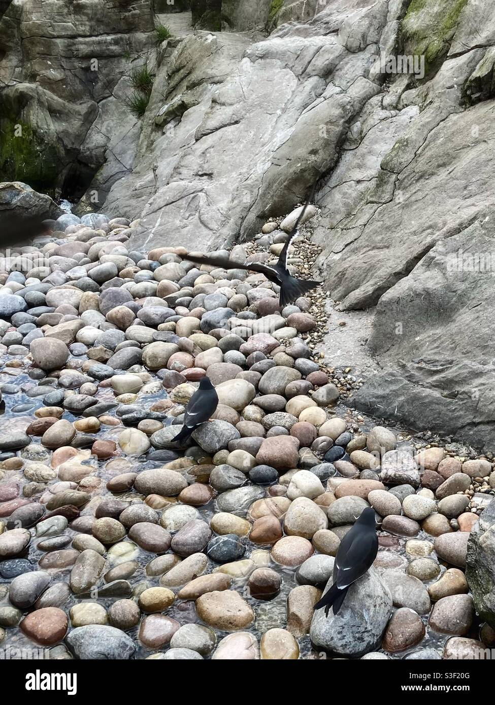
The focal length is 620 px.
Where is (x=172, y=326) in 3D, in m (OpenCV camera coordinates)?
(-0.62, -0.22, 5.11)

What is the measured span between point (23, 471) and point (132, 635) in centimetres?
144

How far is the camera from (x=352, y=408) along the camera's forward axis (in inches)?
158

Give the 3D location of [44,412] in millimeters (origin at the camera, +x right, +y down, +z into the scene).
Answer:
(-1368, 403, 4168)

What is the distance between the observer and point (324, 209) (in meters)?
5.98

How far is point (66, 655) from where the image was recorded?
2.45 metres

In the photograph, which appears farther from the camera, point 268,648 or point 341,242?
point 341,242

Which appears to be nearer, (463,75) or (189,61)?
(463,75)

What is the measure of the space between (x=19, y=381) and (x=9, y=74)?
6.73 metres

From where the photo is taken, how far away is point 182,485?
3412mm

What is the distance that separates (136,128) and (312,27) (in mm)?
3025

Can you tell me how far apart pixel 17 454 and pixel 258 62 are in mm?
5905

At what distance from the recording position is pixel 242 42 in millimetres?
8469

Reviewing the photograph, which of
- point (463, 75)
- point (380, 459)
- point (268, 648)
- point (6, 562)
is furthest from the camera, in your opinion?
point (463, 75)

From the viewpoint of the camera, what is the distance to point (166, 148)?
8039 millimetres

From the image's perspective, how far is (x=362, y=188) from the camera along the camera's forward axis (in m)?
5.71

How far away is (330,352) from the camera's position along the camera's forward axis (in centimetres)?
446

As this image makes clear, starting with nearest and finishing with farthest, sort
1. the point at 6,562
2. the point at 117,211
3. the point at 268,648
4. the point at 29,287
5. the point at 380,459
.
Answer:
the point at 268,648, the point at 6,562, the point at 380,459, the point at 29,287, the point at 117,211

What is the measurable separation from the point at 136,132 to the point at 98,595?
7.79m

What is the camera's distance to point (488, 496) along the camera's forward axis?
3.11 m

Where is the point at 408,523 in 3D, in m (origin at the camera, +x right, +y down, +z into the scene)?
(0.79, 0.85, 3.05)

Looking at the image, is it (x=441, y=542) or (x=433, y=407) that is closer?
(x=441, y=542)
